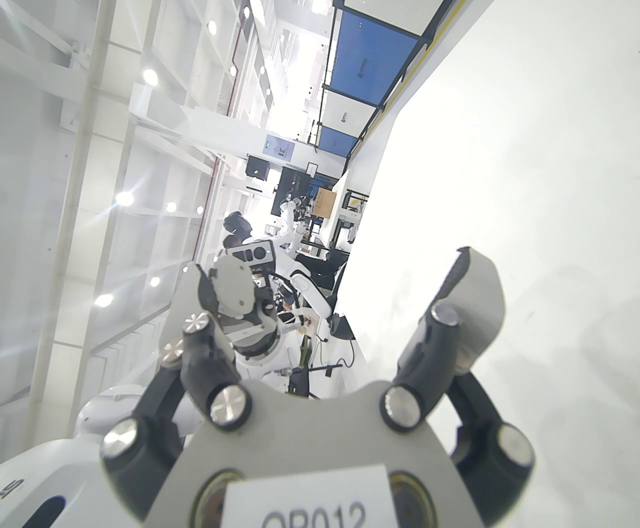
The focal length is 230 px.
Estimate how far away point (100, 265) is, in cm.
323.2
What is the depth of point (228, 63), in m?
4.608
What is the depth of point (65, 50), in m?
2.807
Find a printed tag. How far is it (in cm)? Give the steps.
Pixel: (305, 499)
Endpoints: (224, 496), (391, 496)
Size in pixels = 391 - 224 = 167 px
Real size: about 3.3 cm
Distance from the camera = focal length * real size / size in pixels = 230 * 3.3 / 167 = 4.5 cm
